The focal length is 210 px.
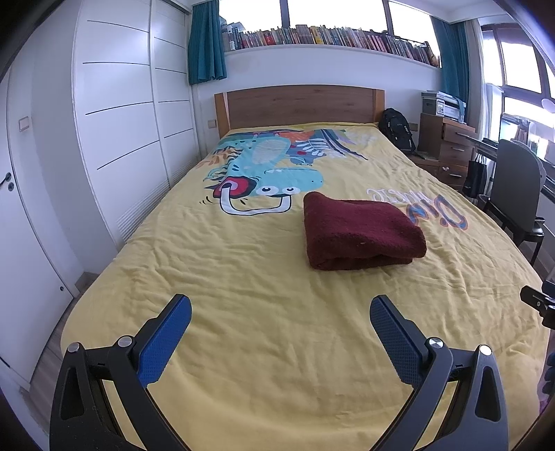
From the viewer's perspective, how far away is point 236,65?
1586mm

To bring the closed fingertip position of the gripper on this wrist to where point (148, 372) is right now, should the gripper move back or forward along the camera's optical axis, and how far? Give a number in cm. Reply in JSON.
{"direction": "back", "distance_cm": 7.3}

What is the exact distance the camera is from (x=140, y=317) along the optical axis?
378 millimetres

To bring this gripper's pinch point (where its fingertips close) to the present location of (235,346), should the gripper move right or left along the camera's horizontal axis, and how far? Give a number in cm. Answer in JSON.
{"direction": "left", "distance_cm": 7.6}

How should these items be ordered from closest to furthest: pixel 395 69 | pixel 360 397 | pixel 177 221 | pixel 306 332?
1. pixel 360 397
2. pixel 306 332
3. pixel 177 221
4. pixel 395 69

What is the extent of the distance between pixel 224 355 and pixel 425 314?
15.27 inches

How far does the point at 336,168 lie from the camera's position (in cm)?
102.4

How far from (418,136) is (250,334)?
2517 mm

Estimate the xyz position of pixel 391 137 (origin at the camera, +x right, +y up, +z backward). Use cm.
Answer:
(104.1, 87.5, -161.5)

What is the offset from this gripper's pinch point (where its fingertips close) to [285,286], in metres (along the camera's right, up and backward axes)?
(0.016, -0.076, -0.303)

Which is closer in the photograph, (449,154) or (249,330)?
(249,330)

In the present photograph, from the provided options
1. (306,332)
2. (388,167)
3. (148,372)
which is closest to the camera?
(148,372)

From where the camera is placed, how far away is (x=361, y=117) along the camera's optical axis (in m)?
1.739

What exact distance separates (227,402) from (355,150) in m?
1.504

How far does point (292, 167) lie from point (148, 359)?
1100 millimetres

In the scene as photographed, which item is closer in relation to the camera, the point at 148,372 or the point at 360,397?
the point at 148,372

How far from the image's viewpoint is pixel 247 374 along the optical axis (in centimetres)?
28.7

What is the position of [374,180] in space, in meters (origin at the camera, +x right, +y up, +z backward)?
(0.436, 0.236, -0.871)

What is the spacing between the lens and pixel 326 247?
0.436 metres

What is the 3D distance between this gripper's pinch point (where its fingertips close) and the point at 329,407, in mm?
255

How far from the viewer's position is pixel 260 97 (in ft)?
5.698

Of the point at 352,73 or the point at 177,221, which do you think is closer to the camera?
the point at 177,221

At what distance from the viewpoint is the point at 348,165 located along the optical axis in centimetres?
106.4

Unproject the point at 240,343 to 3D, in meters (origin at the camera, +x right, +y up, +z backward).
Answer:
(-0.067, -0.194, -0.333)

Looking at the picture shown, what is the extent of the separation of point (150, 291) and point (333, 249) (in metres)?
0.444

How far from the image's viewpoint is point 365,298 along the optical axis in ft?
1.265

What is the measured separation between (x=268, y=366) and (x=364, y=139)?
1652 mm
